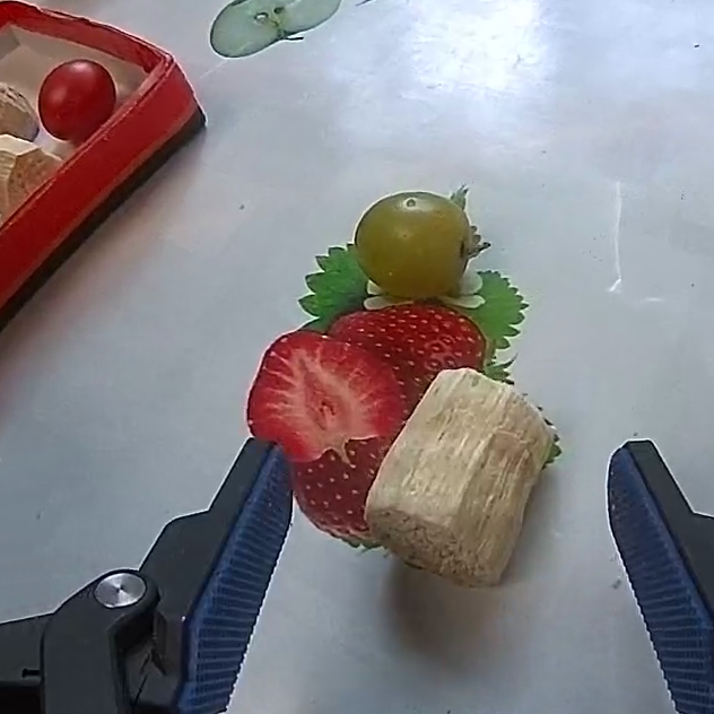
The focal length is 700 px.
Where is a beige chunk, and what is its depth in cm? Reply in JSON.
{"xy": [450, 493], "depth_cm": 11.7}
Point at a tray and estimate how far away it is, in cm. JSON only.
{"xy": [10, 253], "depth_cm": 18.2}
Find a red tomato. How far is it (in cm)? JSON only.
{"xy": [79, 89], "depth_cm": 22.6}
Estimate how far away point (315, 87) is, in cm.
23.5
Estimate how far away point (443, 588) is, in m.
0.130
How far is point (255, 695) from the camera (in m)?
0.121
